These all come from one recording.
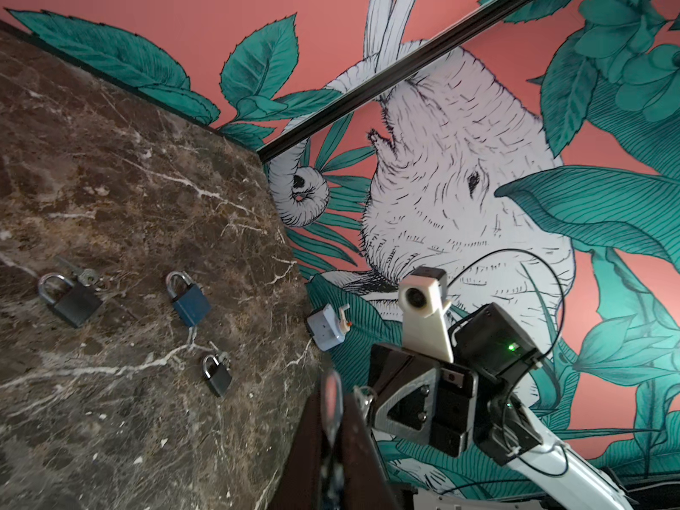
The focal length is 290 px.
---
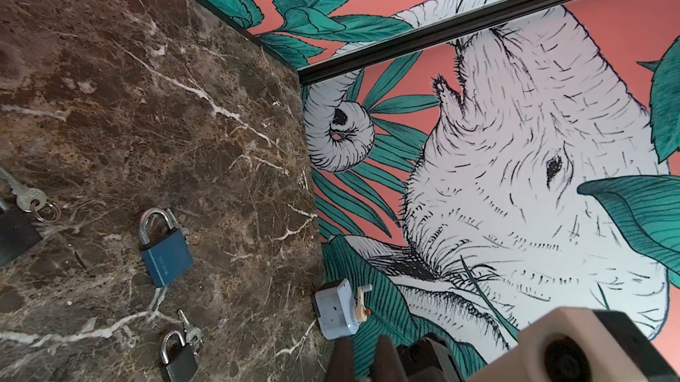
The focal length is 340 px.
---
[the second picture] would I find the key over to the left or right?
left
